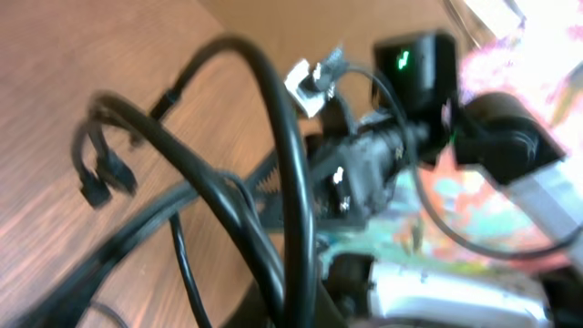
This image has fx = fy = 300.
A string stretched from the surface at 170,52 to the surface at 420,234 would measure 1.082 meters.
The real-world distance between the surface at 204,86 and the surface at 415,164 is approximately 0.466 meters.
The picture puts the surface at 415,164 at a depth of 0.280 meters.
